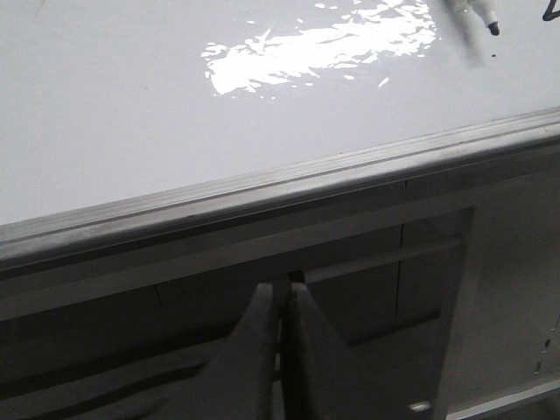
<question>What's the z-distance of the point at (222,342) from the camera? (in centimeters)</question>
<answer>35.5</answer>
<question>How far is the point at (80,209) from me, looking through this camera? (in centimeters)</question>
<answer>22.9</answer>
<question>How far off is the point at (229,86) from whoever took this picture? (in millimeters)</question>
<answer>252</answer>
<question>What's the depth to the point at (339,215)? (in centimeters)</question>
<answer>27.3</answer>
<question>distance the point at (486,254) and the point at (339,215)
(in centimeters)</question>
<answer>18.7</answer>
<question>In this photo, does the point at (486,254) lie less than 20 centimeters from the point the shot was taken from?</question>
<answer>no</answer>
